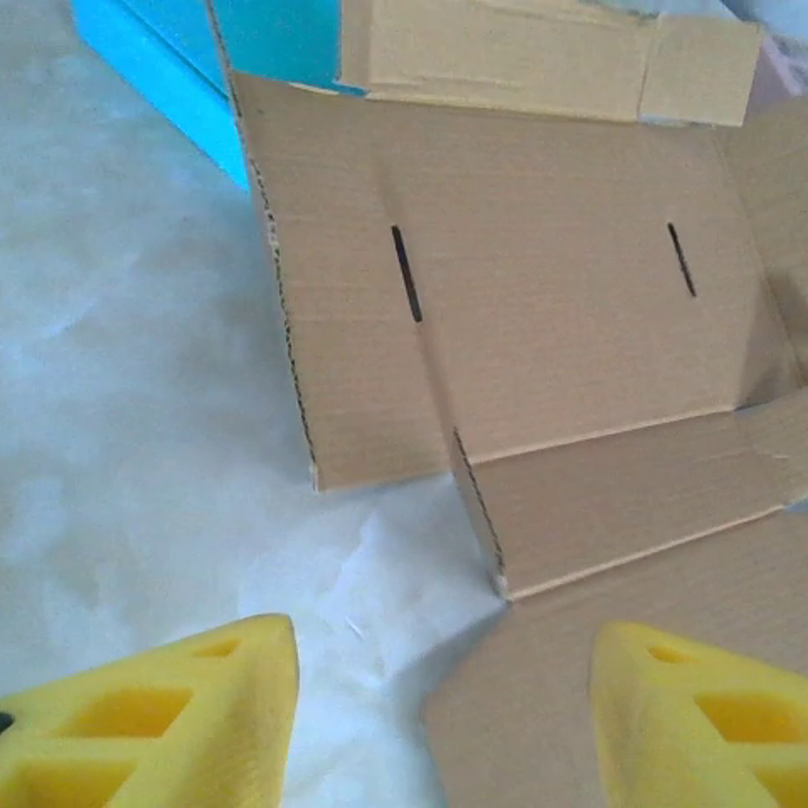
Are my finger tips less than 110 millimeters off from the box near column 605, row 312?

no

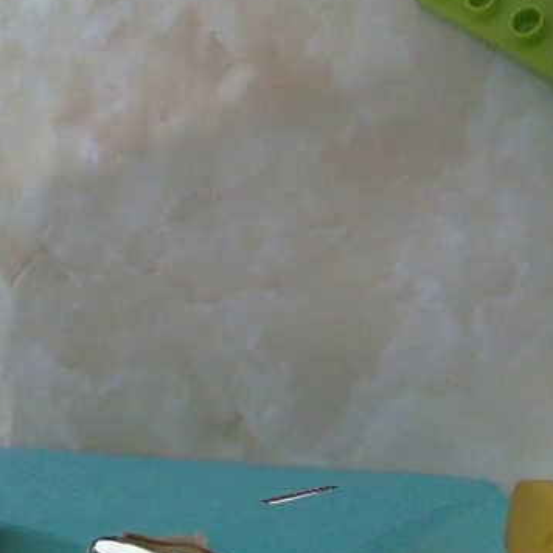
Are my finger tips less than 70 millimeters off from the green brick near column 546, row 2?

no

